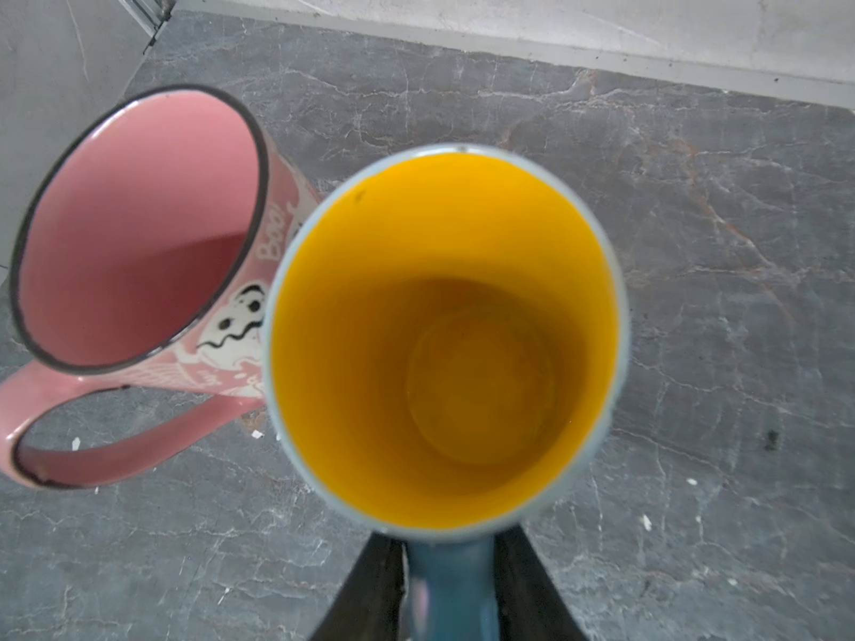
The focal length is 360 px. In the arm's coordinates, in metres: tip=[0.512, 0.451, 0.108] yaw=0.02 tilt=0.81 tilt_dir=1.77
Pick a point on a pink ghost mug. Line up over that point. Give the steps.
Pink ghost mug: at (139, 222)
Going straight down, the gripper lands at: (476, 490)
Offset right in the picture ~ -0.113 m
Offset up in the picture ~ 0.094 m
Picture right, in the arm's axes = (cos(yaw), sin(yaw)) = (cos(0.02), sin(0.02)) = (1.000, 0.020)
Picture up, in the arm's axes = (-sin(yaw), cos(yaw)) = (-0.020, 1.000)
Move = offset right * picture right + offset up * picture up = -0.113 * (1.000, 0.020) + 0.094 * (-0.020, 1.000) = (-0.115, 0.092) m
Target = tip + move = (0.512, 0.451) + (-0.115, 0.092) = (0.397, 0.543) m
Distance to move = sqrt((-0.115)**2 + 0.092**2) = 0.147 m
Lined up already (within 0.02 m)? 0.147 >= 0.02, so no
